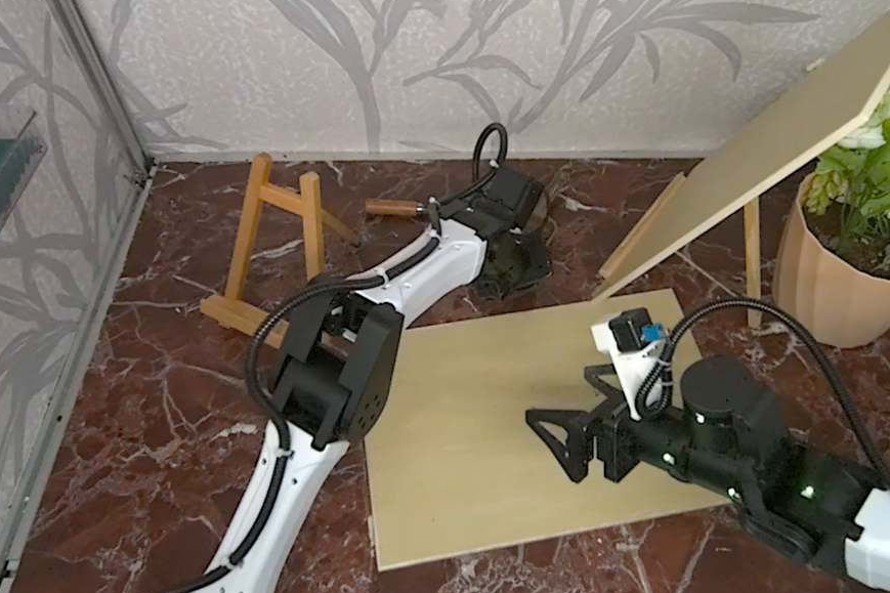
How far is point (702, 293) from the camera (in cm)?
106.5
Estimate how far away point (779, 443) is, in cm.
59.2
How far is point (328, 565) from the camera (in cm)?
83.5
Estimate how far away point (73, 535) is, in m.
0.856
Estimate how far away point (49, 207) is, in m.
1.031
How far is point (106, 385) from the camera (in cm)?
97.7
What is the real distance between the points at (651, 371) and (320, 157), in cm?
75.6
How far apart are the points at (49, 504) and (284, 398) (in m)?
0.431
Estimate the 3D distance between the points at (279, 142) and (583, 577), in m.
0.804
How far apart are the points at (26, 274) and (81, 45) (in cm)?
32.9
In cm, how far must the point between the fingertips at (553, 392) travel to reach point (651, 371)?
13.1
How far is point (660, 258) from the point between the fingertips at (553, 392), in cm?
19.4
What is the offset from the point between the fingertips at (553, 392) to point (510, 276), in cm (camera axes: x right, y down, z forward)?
-3.2, -10.4, 18.4
